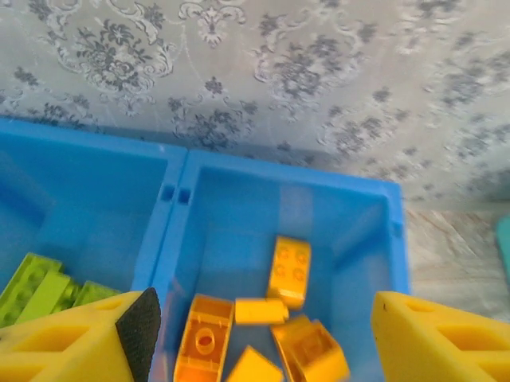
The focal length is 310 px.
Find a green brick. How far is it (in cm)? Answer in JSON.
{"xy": [29, 276], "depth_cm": 25.7}
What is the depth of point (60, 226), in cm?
29.2
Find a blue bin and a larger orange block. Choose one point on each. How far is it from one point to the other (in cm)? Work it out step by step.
Blue bin: pixel (236, 202), depth ≈ 25.1 cm
Larger orange block: pixel (202, 350), depth ≈ 22.1 cm
Offset in the image plane ≈ 10.7 cm
Depth offset = 25.1 - 22.1 = 3.0 cm
Distance = √(offset in the image plane² + depth offset²) = √(10.7² + 3.0²) = 11.1 cm
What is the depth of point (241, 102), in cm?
21.9
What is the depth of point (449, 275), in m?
0.314
